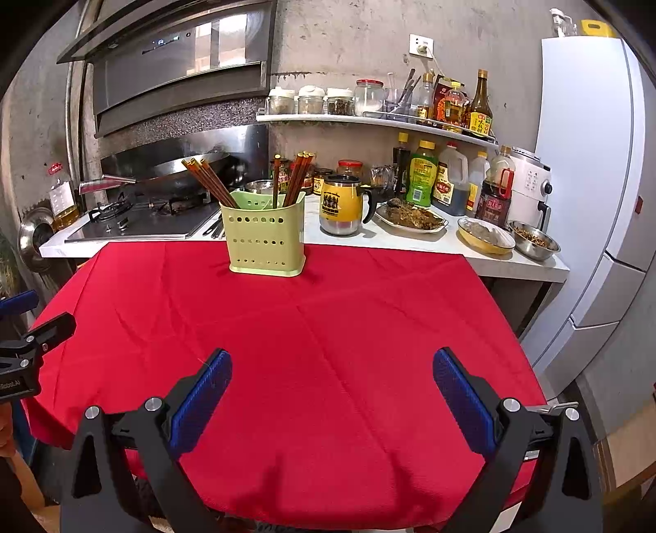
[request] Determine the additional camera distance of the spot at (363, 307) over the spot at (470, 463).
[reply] About 205 mm.
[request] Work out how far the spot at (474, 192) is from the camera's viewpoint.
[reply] About 751 mm.
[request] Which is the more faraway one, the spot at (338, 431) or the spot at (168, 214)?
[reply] The spot at (168, 214).
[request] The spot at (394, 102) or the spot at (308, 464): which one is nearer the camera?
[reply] The spot at (308, 464).
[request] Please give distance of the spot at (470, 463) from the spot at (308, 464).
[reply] About 175 mm.
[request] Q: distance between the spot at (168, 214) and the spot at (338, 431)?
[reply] About 789 mm.
